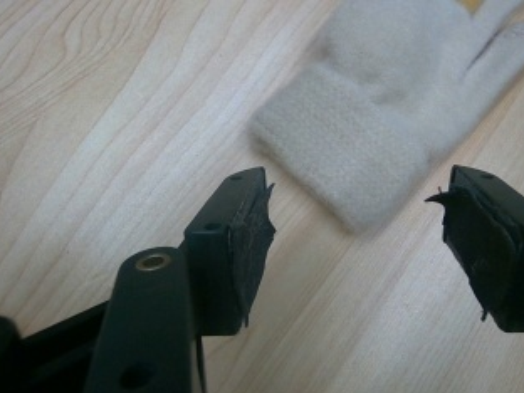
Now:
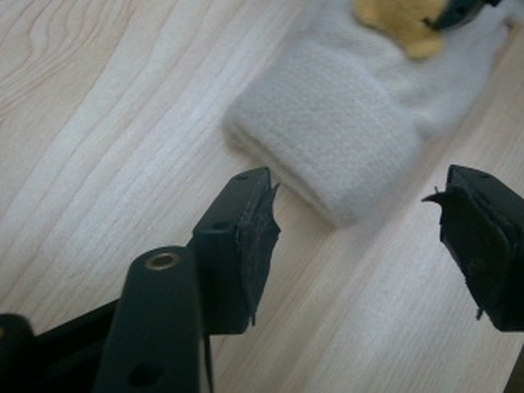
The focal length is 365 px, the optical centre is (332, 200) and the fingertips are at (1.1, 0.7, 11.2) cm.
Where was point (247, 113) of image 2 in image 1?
[264, 125]
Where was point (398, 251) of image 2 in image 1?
[422, 264]
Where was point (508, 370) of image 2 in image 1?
out of view
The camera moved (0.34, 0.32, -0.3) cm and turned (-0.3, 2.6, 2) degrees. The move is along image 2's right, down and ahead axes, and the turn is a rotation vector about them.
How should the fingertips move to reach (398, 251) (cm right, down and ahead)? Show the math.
In image 1: (422, 264)
Lens distortion: small
Without the rotation = (422, 264) rotated by (0.3, -2.6, -2) degrees = (407, 259)
Disparity in x = 407 - 398 = 9 px, too small to triangulate
Depth ~ 17.6 cm
Right of the camera = (x - centre x) * depth / focal length = (398 - 332) * 17.6 / 365 = 3.2 cm
Down from the camera = (y - centre y) * depth / focal length = (251 - 200) * 17.6 / 365 = 2.5 cm
Offset = (right, down, depth) - fingertips = (3.2, 2.5, 17.6) - (1.1, 0.7, 11.2) = (2.1, 1.8, 6.4) cm
Would closing now pinch that exact spot? no
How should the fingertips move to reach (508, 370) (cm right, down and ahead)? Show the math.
In image 1: out of view, so can't triangulate
Depth ~ 17.1 cm
Right of the camera = (x - centre x) * depth / focal length = (508 - 332) * 17.1 / 365 = 8.2 cm
Down from the camera = (y - centre y) * depth / focal length = (370 - 200) * 17.1 / 365 = 8.0 cm
Offset = (right, down, depth) - fingertips = (8.2, 8.0, 17.1) - (1.1, 0.7, 11.2) = (7.1, 7.3, 5.9) cm
Would closing now pinch that exact spot? no
